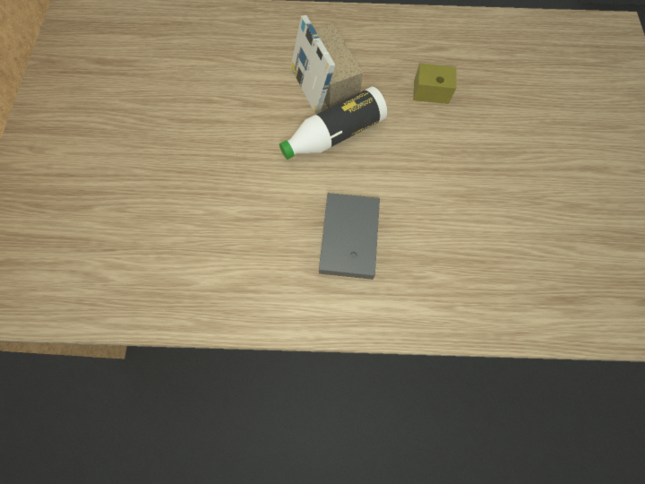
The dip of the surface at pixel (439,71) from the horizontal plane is 0 deg.
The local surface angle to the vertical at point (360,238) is 90 deg.
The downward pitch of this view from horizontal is 71 deg.
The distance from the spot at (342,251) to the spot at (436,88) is 35.3 cm.
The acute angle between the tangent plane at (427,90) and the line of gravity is 1 deg.
